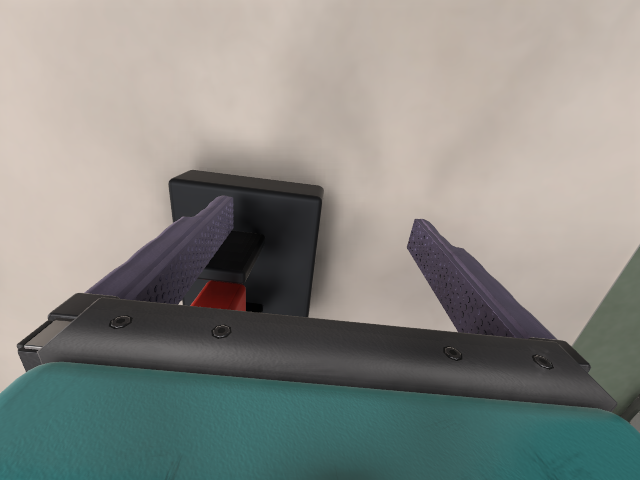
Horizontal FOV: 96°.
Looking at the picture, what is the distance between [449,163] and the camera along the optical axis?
0.782 ft

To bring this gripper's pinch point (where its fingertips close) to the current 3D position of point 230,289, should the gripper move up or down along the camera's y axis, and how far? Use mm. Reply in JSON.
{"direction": "down", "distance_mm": 46}

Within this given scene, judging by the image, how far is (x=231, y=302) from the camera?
0.600 ft

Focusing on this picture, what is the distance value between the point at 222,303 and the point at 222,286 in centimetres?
1.8

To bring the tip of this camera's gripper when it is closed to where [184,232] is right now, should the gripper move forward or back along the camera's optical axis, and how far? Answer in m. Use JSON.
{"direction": "back", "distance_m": 0.069}

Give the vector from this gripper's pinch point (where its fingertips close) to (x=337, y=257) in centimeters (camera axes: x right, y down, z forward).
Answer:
(1.5, 2.9, 7.4)

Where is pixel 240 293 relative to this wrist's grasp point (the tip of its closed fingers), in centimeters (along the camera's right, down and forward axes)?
(-5.6, 4.8, -1.4)

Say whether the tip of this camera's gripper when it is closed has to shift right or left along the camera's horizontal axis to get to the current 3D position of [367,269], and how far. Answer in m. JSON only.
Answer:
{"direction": "right", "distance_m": 0.045}

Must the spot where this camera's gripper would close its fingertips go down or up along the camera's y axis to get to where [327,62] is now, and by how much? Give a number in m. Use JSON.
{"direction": "up", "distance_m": 0.119}

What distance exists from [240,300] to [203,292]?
24mm

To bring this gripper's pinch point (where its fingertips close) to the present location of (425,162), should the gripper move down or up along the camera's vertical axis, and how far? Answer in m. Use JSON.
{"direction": "up", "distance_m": 0.052}

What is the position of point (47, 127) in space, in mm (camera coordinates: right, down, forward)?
(-232, -96, 243)

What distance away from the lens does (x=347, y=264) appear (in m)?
0.285

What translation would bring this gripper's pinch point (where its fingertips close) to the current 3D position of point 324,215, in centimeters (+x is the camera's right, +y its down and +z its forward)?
(0.2, -1.0, 5.6)

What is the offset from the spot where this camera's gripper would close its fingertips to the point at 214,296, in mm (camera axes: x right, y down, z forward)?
(-71, 49, -22)

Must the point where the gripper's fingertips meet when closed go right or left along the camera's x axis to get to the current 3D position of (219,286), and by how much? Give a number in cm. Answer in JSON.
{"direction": "left", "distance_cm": 7.1}

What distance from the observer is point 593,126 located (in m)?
0.221

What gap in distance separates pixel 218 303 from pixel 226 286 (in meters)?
0.018

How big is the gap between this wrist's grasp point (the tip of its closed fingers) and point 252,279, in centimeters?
8.8

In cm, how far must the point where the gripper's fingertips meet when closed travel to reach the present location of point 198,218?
8.6
